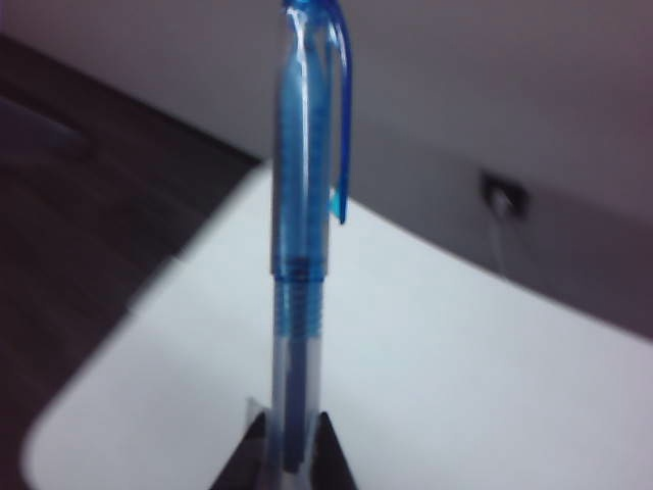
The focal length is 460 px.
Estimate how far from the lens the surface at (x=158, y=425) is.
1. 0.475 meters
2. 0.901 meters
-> 1.
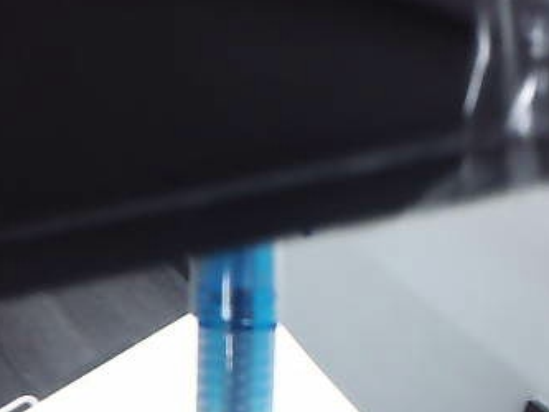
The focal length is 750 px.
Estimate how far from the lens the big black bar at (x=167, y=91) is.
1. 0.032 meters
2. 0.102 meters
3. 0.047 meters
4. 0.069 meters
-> 4.
